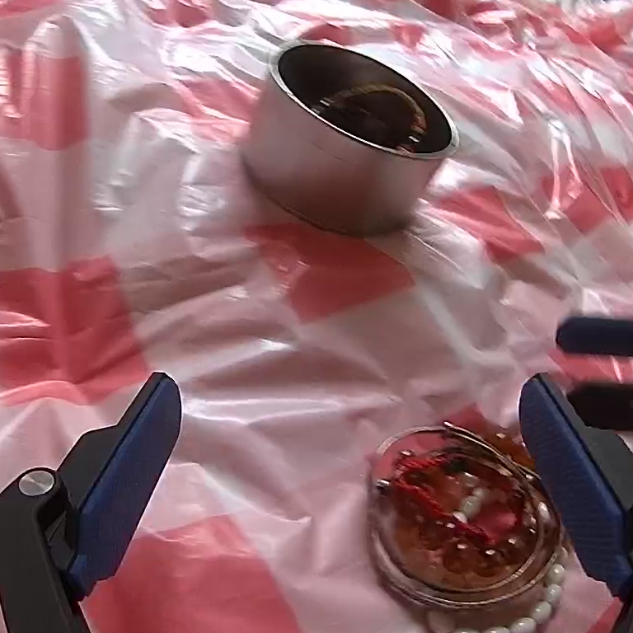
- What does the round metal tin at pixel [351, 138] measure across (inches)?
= 3.4
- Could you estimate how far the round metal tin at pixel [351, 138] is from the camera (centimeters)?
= 20.4
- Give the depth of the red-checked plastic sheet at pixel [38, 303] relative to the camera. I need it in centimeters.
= 15.6
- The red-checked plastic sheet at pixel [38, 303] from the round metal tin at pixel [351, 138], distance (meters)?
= 0.137
